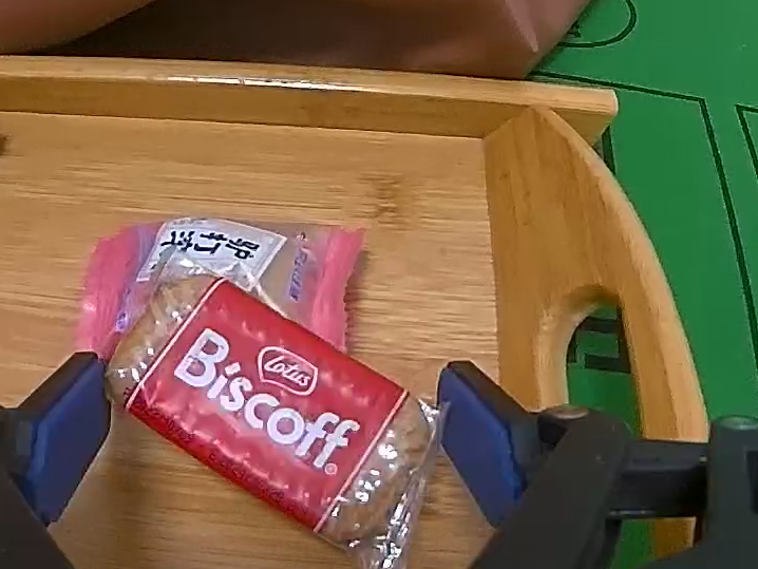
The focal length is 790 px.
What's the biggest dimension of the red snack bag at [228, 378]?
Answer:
7.1 cm.
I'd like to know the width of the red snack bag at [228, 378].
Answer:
Roughly 3.4 cm.
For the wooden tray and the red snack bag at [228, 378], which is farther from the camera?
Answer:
The wooden tray.
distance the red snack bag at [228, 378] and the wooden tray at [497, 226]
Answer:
I'd say 9.8 cm.
